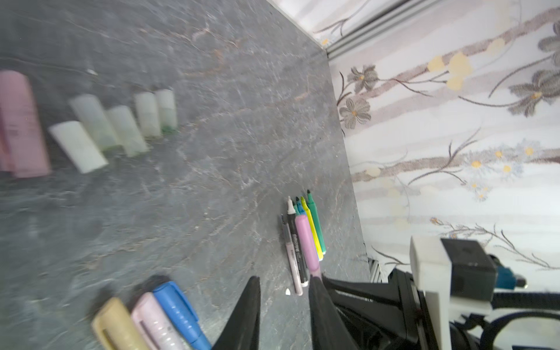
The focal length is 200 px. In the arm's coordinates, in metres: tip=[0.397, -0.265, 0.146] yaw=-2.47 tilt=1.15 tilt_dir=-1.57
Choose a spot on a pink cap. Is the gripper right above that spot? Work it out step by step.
Pink cap: at (154, 326)
Spot straight below the gripper: (158, 269)
Gap right in the picture ≈ 0.001 m
Gap up in the picture ≈ -0.038 m
Picture right, in the arm's axes = (cos(yaw), sin(yaw)) = (cos(-2.47), sin(-2.47)) = (-0.783, -0.622)
Picture up, in the arm's axes = (-sin(yaw), cos(yaw)) = (0.622, -0.783)
Move = gap right × picture right + gap up × picture up = 0.001 × (-0.783, -0.622) + (-0.038) × (0.622, -0.783) = (-0.024, 0.029) m
Target = tip + move = (0.397, -0.265) + (-0.024, 0.029) = (0.373, -0.236) m
Length of the move = √((-0.024)² + 0.029²) = 0.038 m
Lined up (within 0.02 m)? 0.038 ≥ 0.02, so no
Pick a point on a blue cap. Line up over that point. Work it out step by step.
Blue cap: at (172, 299)
Spot straight below the gripper: (158, 269)
Gap right in the picture ≈ 0.010 m
Gap up in the picture ≈ -0.022 m
Picture right, in the arm's axes = (cos(yaw), sin(yaw)) = (cos(-2.47), sin(-2.47)) = (-0.783, -0.622)
Picture up, in the arm's axes = (-sin(yaw), cos(yaw)) = (0.622, -0.783)
Move = gap right × picture right + gap up × picture up = 0.010 × (-0.783, -0.622) + (-0.022) × (0.622, -0.783) = (-0.022, 0.011) m
Target = tip + move = (0.397, -0.265) + (-0.022, 0.011) = (0.375, -0.254) m
Length of the move = √((-0.022)² + 0.011²) = 0.025 m
Lined up before the move (within 0.02 m)? 0.025 ≥ 0.02, so no
